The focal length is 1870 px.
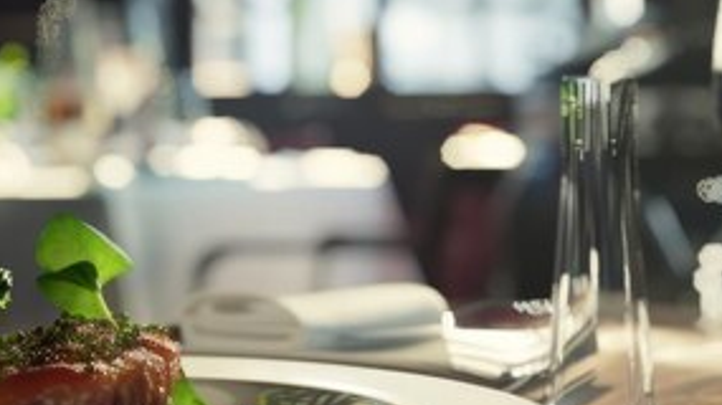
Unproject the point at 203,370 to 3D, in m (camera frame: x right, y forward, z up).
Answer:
(-0.08, 0.94, -0.08)

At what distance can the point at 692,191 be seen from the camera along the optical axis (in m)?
6.31

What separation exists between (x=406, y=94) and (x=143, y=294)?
166 inches

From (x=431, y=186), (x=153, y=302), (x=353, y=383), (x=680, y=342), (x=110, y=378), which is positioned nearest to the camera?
(x=110, y=378)

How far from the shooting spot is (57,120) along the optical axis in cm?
428

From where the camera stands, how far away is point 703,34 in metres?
7.17

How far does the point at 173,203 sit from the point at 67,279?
10.3 feet

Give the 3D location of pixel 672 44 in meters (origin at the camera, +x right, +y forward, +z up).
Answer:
(1.17, 7.15, 0.60)

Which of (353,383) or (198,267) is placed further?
(198,267)

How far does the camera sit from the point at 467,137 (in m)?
7.70

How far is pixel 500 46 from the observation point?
7.75 metres

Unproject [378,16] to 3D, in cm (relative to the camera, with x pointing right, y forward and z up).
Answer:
(7, 798, 79)

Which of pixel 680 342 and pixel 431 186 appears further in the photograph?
pixel 431 186

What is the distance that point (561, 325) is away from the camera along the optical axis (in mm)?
842

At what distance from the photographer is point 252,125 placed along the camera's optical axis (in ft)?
27.0

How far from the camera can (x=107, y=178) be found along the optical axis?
3955 millimetres

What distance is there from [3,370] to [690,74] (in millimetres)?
6535

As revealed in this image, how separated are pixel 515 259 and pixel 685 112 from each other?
182 centimetres

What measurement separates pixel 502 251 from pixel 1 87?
171 cm

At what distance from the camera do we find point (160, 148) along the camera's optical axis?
4.42 metres

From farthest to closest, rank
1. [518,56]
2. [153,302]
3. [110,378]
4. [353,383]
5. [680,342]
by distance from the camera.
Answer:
[518,56] → [153,302] → [680,342] → [353,383] → [110,378]

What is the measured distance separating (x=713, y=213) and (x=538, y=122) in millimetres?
916

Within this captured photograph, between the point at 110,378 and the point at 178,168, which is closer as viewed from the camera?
the point at 110,378
